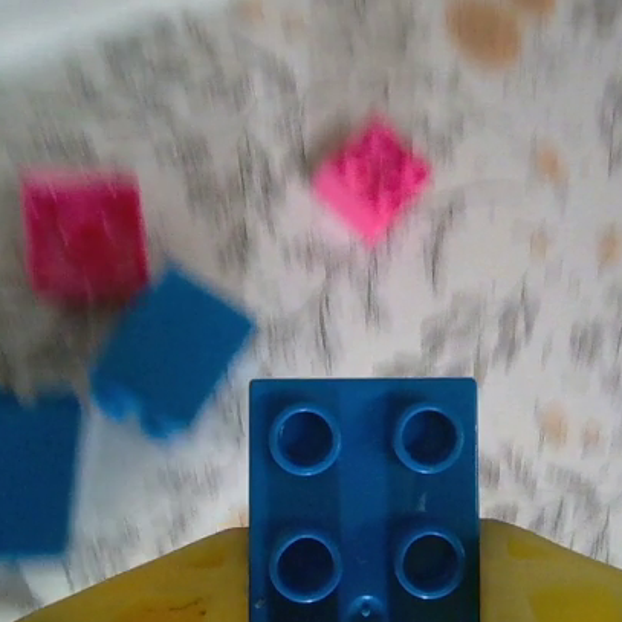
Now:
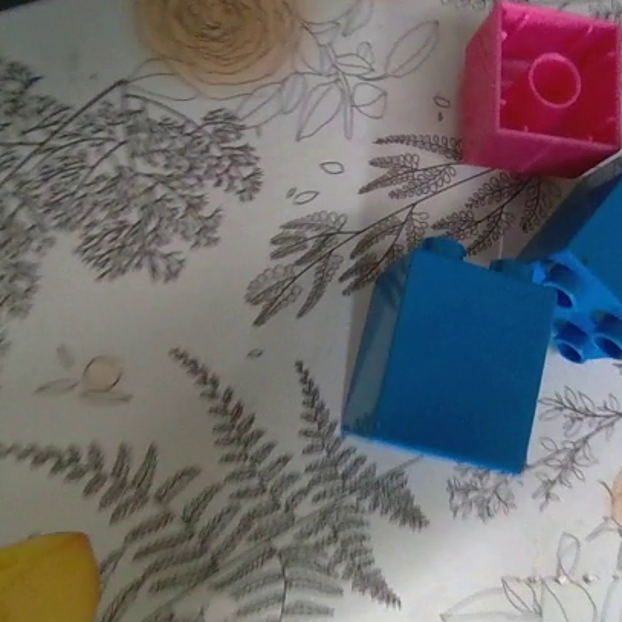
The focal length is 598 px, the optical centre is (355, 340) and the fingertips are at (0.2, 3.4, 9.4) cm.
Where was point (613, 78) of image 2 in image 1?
[136, 225]
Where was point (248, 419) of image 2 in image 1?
out of view
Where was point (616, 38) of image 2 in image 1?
[135, 194]
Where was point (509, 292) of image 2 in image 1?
[33, 422]
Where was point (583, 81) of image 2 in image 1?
[113, 229]
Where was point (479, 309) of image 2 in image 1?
[4, 441]
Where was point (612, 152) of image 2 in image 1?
[140, 283]
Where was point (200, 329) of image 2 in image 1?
out of view
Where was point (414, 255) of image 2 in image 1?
out of view
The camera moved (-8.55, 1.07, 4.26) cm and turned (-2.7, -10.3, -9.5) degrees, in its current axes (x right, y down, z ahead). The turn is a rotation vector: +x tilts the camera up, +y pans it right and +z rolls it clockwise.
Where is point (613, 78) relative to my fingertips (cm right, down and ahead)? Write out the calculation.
Match in image 1: (136, 225)
Lens distortion: small
Corrected for the turn = (136, 225) rotated by (2.7, 10.3, 9.5) degrees = (272, 176)
Parallax in x = 272 - 613 = -341 px
Pixels from centre = 272 - 355 = -83 px
Depth = (focal length * move right - pixels from centre * move ahead) / parallax = (598 * (-8.55) - (-83) * 4.26) / (-341) = (-5112.9 - (-353.58)) / (-341) = -4759.32 / (-341) = 14.0 cm
Right of the camera = (x - centre x) * depth / focal length = (613 - 355) * 14.0 / 598 = 6.0 cm
Down from the camera = (y - centre y) * depth / focal length = (78 - 340) * 14.0 / 598 = -6.1 cm
From the fingertips = (right, down, depth) - fingertips = (6.0, -6.1, 14.0) - (0.2, 3.4, 9.4) = (5.8, -9.5, 4.6) cm
Between the fingers? no
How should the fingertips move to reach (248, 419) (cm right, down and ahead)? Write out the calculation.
Match in image 1: out of view, so can't triangulate
Depth by eye ≈ 13.6 cm
Right of the camera = (x - centre x) * depth / focal length = (248 - 355) * 13.6 / 598 = -2.4 cm
Down from the camera = (y - centre y) * depth / focal length = (419 - 340) * 13.6 / 598 = 1.8 cm
From the fingertips = (right, down, depth) - fingertips = (-2.4, 1.8, 13.6) - (0.2, 3.4, 9.4) = (-2.6, -1.6, 4.2) cm
Between the fingers? no
